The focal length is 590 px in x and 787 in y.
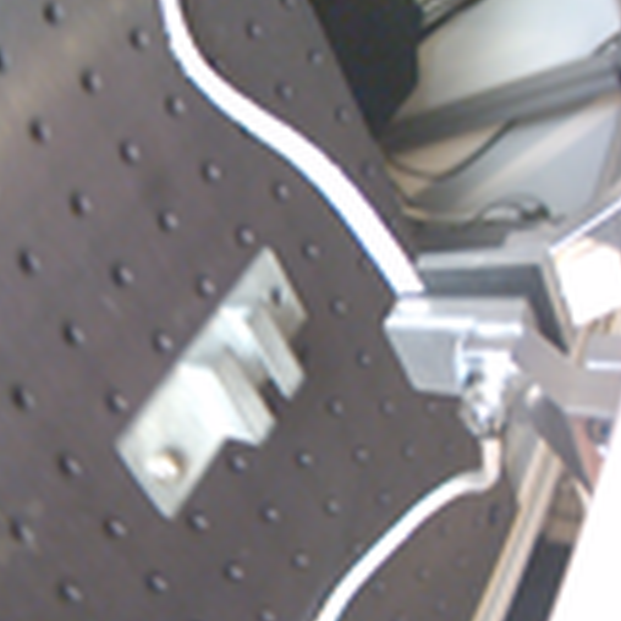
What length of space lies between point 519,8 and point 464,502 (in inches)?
30.16

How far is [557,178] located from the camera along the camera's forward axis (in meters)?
0.992

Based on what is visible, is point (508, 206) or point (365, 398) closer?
point (365, 398)

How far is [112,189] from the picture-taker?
0.697 ft

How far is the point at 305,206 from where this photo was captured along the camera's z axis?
0.268 meters

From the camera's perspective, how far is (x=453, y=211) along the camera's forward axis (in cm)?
119.0

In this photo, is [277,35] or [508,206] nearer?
[277,35]

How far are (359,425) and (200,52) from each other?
152 millimetres

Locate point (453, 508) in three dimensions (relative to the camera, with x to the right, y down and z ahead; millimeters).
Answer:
(85, 87, 332)

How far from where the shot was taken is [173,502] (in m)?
0.223

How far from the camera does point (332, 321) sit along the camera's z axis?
0.277 metres

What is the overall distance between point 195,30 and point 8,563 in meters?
0.176

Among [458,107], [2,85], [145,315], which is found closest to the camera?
[2,85]

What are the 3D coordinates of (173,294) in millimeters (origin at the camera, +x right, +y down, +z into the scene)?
(-54, -5, 227)

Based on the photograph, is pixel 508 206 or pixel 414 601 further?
pixel 508 206

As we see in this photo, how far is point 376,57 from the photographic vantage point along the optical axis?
0.868 meters

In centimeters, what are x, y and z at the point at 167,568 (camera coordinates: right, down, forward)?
(-5.7, 7.8, 22.2)

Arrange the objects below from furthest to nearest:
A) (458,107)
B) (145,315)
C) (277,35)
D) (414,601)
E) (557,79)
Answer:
(458,107), (557,79), (414,601), (277,35), (145,315)

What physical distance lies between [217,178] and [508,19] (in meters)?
0.837

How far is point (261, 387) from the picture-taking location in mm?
252

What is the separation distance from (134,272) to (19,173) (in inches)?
2.07

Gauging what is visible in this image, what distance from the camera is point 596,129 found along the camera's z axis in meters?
0.901

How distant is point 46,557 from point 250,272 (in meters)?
0.121
